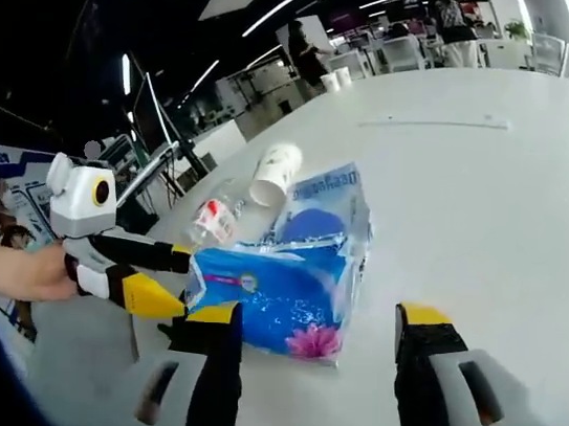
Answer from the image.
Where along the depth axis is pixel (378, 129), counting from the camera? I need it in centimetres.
35.8 centimetres
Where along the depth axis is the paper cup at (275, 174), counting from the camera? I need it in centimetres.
29.0 centimetres
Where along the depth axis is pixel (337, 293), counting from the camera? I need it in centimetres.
12.7 centimetres
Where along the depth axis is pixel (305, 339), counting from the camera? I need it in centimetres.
12.7 centimetres
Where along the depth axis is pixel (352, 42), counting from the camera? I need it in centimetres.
253.6 centimetres
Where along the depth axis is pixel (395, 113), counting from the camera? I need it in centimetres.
38.3 centimetres
